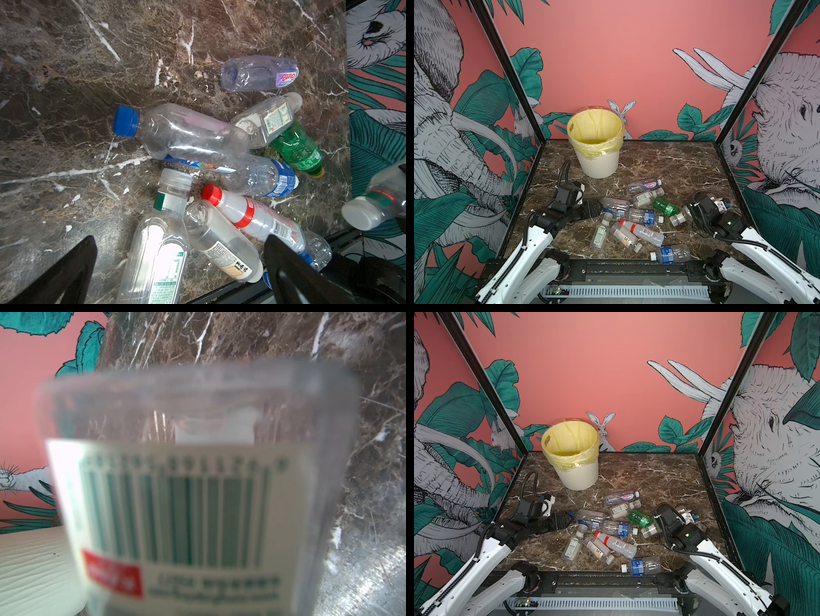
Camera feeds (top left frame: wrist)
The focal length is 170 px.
The TCP must translate sideways to align with the red-capped bottle at pixel column 256, row 218, by 5 in to the right.
The lateral offset of the green bottle at pixel column 296, row 150 from the gripper fingertips is 9 in to the right.
The gap from the gripper tips to the blue-capped bottle at pixel column 190, row 137 is around 5 in.
The range from the camera to the green bottle at pixel column 296, row 150 is 13 in.
Moving straight along its axis, the tool tip reaches the level of the red-capped bottle at pixel column 256, row 218 after 5 in.
